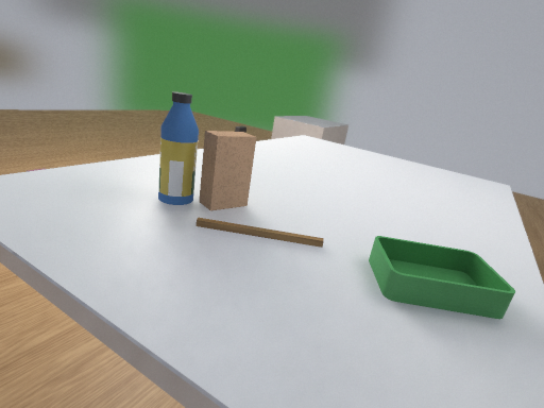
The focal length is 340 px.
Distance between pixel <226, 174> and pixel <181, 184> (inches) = 3
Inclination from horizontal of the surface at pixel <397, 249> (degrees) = 90
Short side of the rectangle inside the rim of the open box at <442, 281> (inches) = 4
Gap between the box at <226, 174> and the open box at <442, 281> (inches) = 9
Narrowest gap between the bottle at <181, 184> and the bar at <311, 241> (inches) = 3
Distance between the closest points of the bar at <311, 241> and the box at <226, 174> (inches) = 2
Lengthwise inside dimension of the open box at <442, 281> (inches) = 5
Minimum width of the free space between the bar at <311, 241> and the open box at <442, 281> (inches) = 3
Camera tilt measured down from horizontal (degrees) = 20
